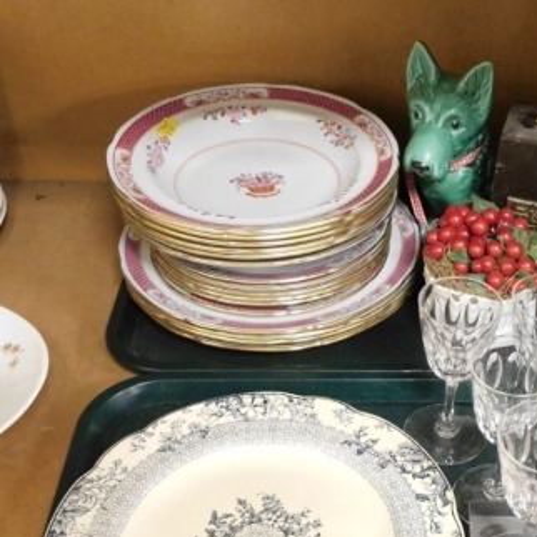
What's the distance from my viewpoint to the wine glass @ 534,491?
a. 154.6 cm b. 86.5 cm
b.
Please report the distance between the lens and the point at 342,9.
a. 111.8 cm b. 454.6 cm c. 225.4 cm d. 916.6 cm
a.
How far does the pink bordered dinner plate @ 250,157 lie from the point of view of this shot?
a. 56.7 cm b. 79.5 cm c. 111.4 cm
c.
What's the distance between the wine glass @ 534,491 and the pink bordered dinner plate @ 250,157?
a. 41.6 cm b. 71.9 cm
a.
